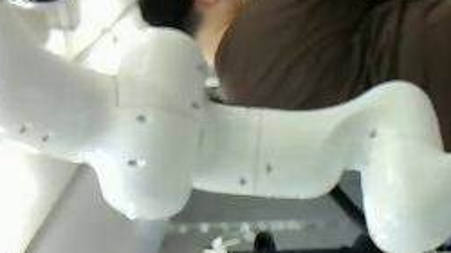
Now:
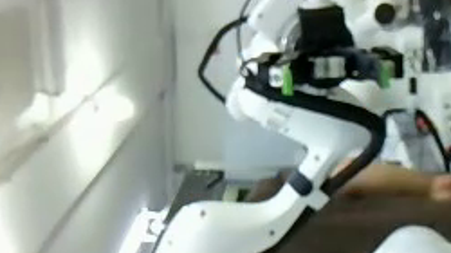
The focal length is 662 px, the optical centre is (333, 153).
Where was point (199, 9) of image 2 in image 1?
out of view
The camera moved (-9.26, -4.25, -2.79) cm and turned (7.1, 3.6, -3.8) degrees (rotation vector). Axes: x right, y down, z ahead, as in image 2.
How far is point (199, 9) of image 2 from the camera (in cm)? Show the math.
Match in image 1: out of view, so can't triangulate
Depth by eye ≈ 591.5 cm
